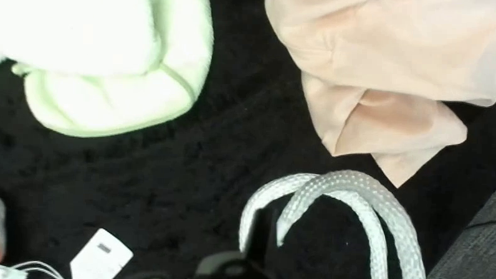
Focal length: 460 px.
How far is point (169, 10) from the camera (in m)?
0.309
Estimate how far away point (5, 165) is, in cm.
34.6
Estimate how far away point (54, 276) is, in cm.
35.5
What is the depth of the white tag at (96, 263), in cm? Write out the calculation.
True size ≈ 3.4 cm
Opposite edges: (80, 250), (113, 278)
Size in pixels = √((113 − 80)² + (278 − 250)²) = 43 px
Distance = focal length × true size / size in pixels = 460 × 3.4 / 43 = 36.4 cm
